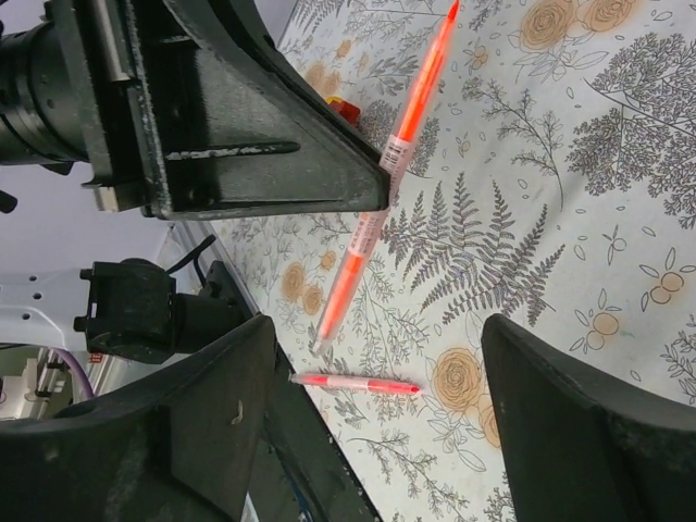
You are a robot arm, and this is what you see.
Camera distance of pixel (456, 244)? A rough figure will do. The range from the camera to pixel (456, 244) is 32 cm.
Can you tell how far pixel (103, 291) is from the camera? A rough figure will do. From the viewpoint of this photo, pixel (103, 291) is 43 cm away.
I'd like the distance from the camera to pixel (261, 45). A rough figure will do. The scene depth at pixel (261, 45) is 18 cm.
What's the z-distance of pixel (307, 122) from the camera? A rough figure will do. The camera sees pixel (307, 122) at a depth of 17 cm.
what depth is pixel (547, 225) at
A rough figure will do. The depth of pixel (547, 225) is 27 cm.
How far does pixel (128, 37) lie from the point of view of this shot? A rough figure will do. From the viewpoint of this photo, pixel (128, 37) is 16 cm away.
Report the depth value at pixel (594, 359). A rough figure will do. From the lens, pixel (594, 359) is about 23 cm away.
